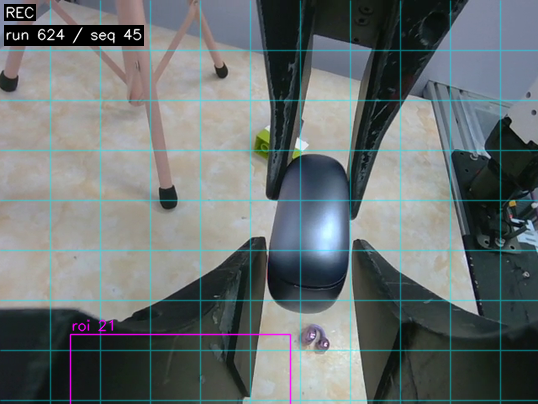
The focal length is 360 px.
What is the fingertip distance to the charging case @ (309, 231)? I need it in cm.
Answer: I'd put it at 3.3 centimeters.
